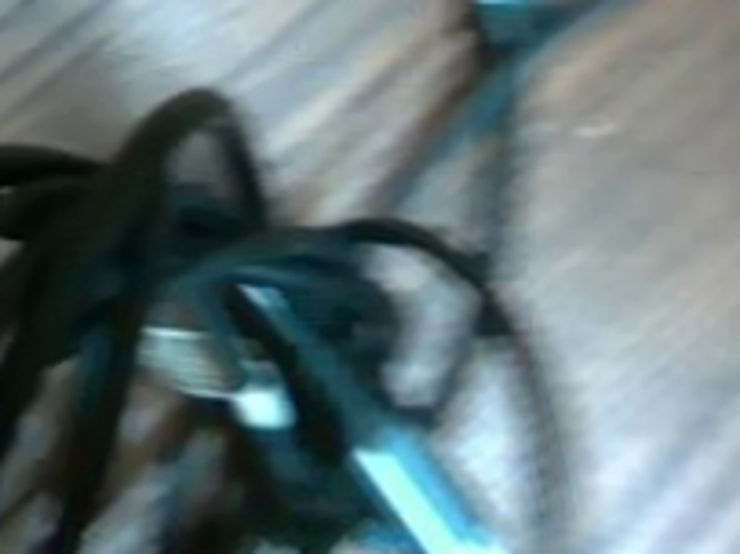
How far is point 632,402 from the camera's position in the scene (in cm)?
20.6

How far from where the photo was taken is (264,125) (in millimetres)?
175

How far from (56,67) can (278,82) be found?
0.033 metres

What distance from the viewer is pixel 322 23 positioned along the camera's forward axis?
6.92 inches

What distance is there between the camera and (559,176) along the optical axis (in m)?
0.194

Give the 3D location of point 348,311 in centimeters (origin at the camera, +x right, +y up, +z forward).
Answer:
(-0.3, -0.4, 15.9)

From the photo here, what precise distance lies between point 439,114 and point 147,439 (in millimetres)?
65

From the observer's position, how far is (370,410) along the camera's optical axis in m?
0.159

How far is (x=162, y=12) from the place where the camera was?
16.7cm

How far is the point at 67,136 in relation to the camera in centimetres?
16.5

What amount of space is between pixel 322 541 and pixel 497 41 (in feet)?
0.256

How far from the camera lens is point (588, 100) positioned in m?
0.193

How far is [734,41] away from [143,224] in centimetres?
11.1

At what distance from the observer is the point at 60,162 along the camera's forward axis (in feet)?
0.527

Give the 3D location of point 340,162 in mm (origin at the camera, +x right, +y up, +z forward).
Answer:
(-5, 17, 181)

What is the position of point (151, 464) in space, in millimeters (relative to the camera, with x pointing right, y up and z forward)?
(-33, -29, 179)
